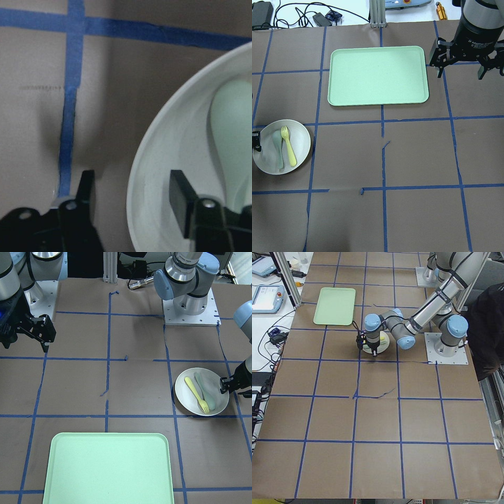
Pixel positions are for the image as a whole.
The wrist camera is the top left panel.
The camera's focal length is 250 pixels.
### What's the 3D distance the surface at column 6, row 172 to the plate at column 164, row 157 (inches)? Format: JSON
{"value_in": 4.4}

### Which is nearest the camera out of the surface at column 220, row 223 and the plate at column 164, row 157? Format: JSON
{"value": "surface at column 220, row 223"}

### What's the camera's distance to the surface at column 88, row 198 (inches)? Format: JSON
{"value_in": 4.7}

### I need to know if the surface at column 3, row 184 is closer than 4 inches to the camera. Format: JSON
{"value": false}

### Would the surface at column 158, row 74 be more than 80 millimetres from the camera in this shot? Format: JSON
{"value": true}

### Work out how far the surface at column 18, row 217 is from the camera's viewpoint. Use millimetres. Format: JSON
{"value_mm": 99}

